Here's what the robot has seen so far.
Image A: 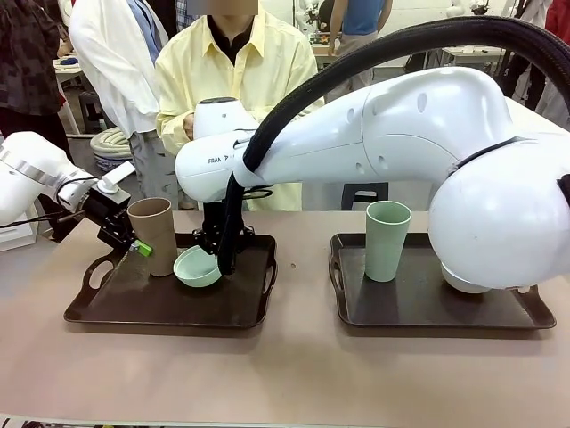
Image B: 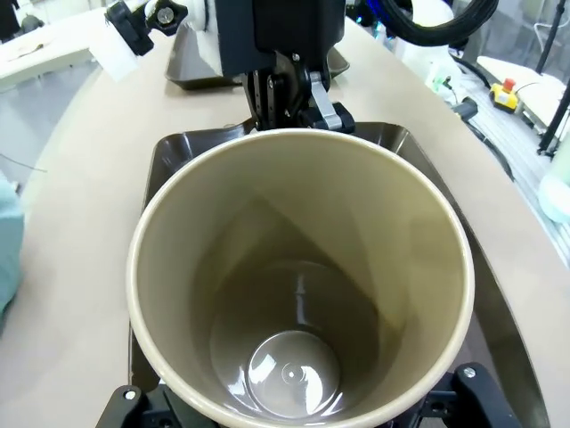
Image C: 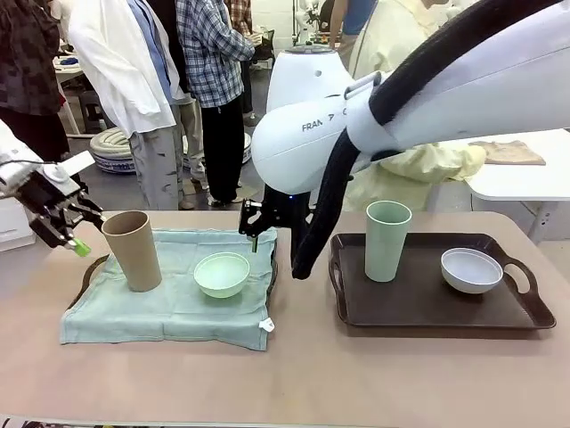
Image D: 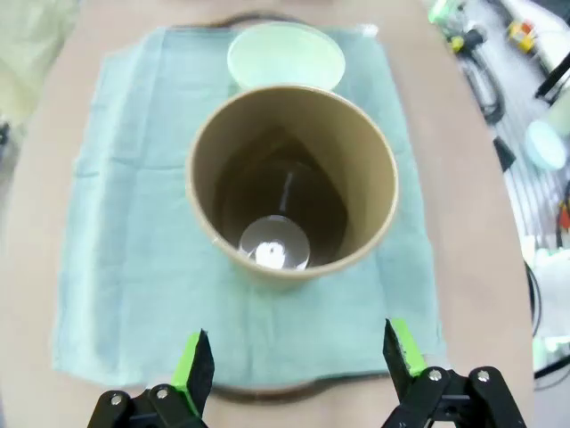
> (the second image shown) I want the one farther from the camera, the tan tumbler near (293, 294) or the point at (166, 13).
tan tumbler near (293, 294)
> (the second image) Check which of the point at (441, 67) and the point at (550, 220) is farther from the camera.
point at (441, 67)
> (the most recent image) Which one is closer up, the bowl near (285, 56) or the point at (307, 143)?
point at (307, 143)
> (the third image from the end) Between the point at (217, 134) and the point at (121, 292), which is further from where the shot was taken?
point at (217, 134)
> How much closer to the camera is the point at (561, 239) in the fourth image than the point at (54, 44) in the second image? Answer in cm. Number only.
31.3
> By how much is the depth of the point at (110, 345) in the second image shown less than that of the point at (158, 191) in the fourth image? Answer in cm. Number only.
7.2
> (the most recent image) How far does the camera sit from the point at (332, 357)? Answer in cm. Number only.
24.8
